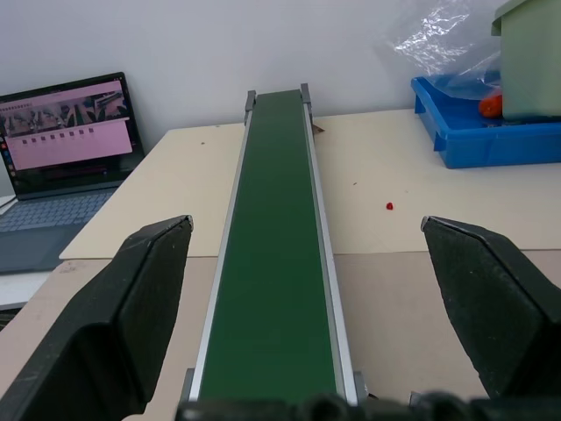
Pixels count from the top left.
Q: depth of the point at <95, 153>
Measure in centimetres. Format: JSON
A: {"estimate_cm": 75.0}
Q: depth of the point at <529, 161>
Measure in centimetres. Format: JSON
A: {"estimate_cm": 45.1}
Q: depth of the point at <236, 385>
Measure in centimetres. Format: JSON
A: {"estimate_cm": 19.6}
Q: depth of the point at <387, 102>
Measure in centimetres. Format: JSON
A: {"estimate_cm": 65.4}
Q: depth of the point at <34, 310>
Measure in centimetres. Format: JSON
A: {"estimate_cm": 36.0}
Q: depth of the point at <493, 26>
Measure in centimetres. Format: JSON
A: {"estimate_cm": 50.6}
